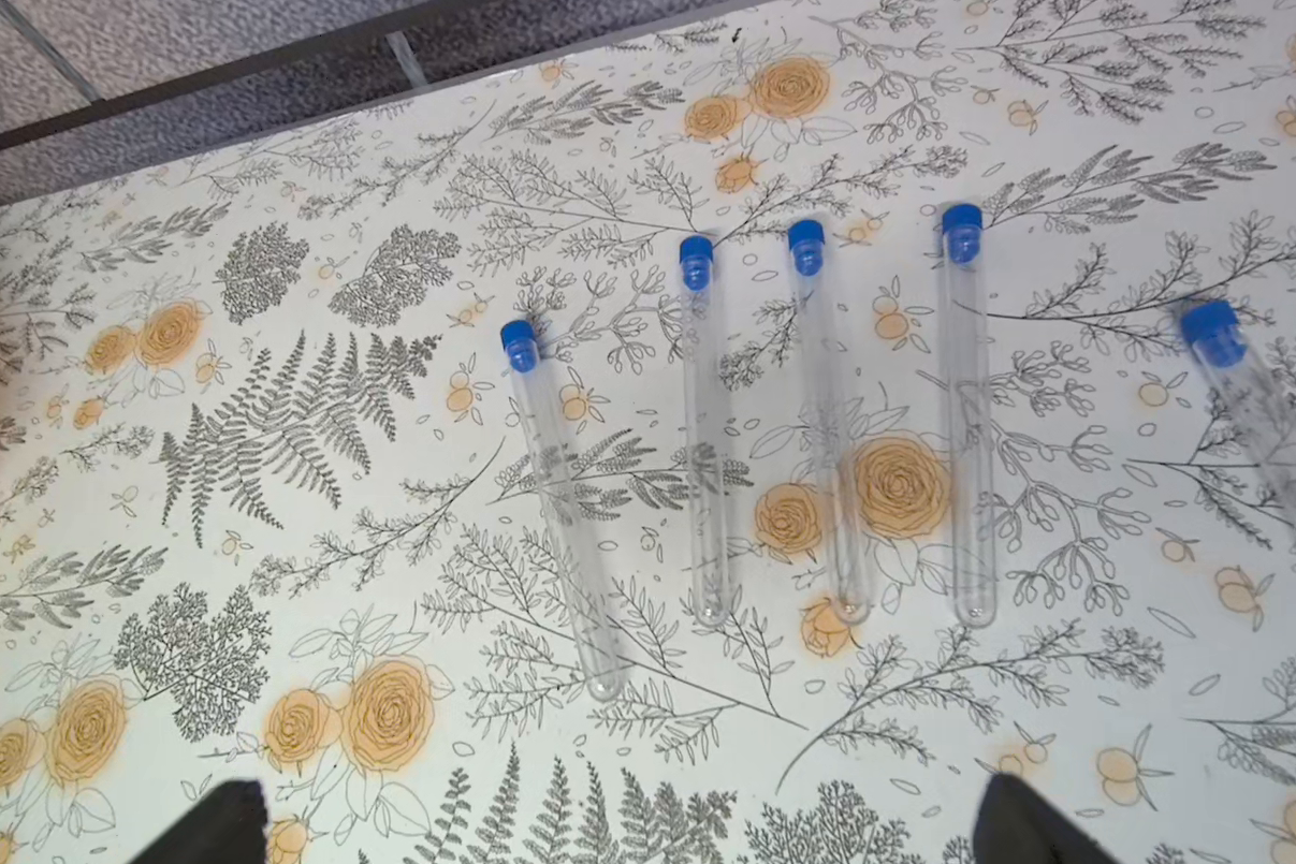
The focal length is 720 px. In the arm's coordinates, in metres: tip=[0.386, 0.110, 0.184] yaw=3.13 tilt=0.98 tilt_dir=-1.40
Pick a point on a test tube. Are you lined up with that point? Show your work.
Test tube: at (595, 635)
Going straight down, the gripper lands at: (743, 820)
Offset right in the picture ≈ -0.051 m
Offset up in the picture ≈ 0.057 m
Picture right, in the arm's axes = (cos(yaw), sin(yaw)) = (cos(3.13), sin(3.13)) = (-1.000, 0.012)
Picture up, in the arm's axes = (-sin(yaw), cos(yaw)) = (-0.012, -1.000)
Move = offset right * picture right + offset up * picture up = -0.051 * (-1.000, 0.012) + 0.057 * (-0.012, -1.000) = (0.050, -0.058) m
Target = tip + move = (0.386, 0.110) + (0.050, -0.058) = (0.436, 0.052) m
Distance to move = sqrt(0.050^2 + (-0.058)^2) = 0.077 m
Lined up (within 0.02 m)? 0.077 >= 0.02, so no
